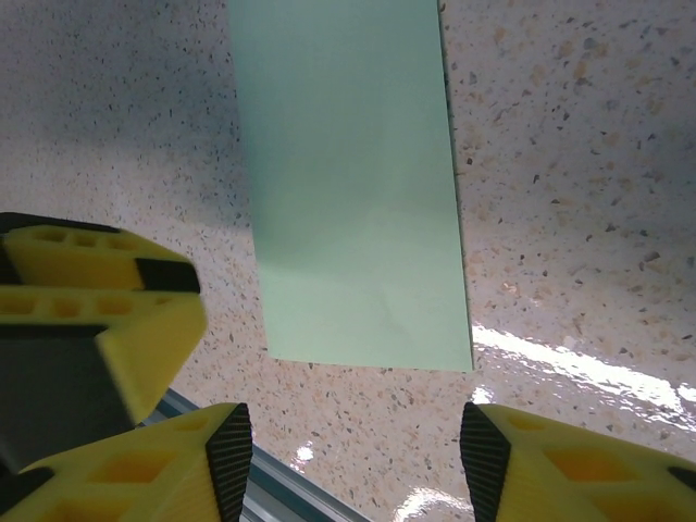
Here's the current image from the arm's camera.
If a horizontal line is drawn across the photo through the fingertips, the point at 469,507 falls below it.
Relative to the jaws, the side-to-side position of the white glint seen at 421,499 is 3 cm to the right.
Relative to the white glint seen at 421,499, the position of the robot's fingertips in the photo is higher.
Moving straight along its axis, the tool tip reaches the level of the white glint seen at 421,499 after 5 cm.
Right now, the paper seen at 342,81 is 13 cm from the gripper tips.
